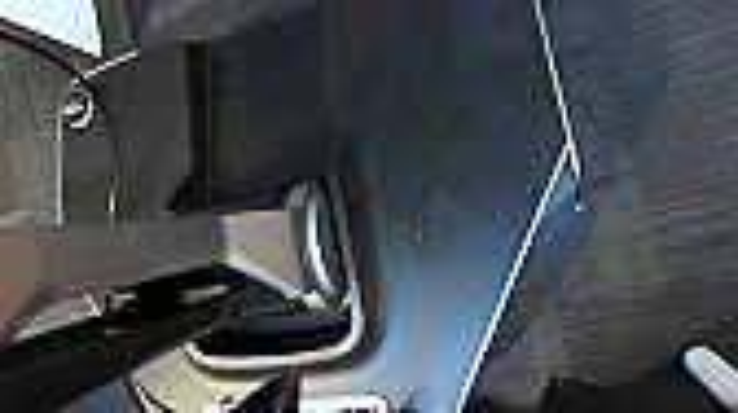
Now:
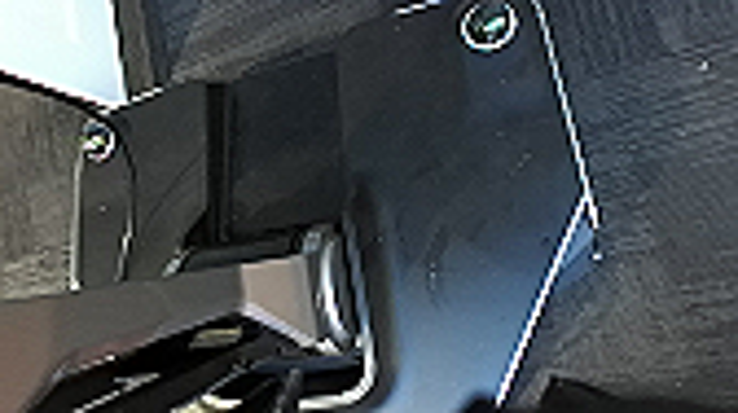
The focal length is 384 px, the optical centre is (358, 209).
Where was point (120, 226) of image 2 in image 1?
[104, 194]
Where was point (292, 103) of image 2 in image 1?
[274, 62]
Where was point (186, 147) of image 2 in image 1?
[168, 110]
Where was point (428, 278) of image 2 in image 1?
[414, 234]
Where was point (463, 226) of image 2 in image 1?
[448, 180]
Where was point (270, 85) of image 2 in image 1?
[251, 44]
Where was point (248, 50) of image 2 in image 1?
[228, 6]
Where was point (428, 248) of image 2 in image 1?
[414, 203]
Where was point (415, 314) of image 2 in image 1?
[401, 268]
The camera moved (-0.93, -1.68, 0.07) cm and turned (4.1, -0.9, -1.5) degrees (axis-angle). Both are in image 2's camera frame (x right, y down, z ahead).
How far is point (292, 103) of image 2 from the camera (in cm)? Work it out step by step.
Match in image 1: (274, 62)
Lens distortion: small
Without the rotation = (274, 62) rotated by (-4.1, 0.9, 1.5) degrees = (286, 91)
Disparity in y = 91 - 103 = -12 px
Pixels from centre = 91 - 209 = -118 px
Depth = (focal length · move down - pixels from centre · move ahead) / disparity = (384 · (-1.68) - (-118) · 0.07) / (-12) = (-645.12 - (-8.26)) / (-12) = -636.86 / (-12) = 53.1 cm
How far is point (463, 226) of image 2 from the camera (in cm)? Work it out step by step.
Match in image 1: (448, 180)
Lens distortion: small
Without the rotation = (448, 180) rotated by (-4.1, 0.9, 1.5) degrees = (455, 210)
Disparity in y = 210 - 226 = -16 px
Pixels from centre = 210 - 209 = 1 px
Depth = (focal length · move down - pixels from centre · move ahead) / disparity = (384 · (-1.68) - 1 · 0.07) / (-16) = (-645.12 - 0.07) / (-16) = -645.19 / (-16) = 40.3 cm
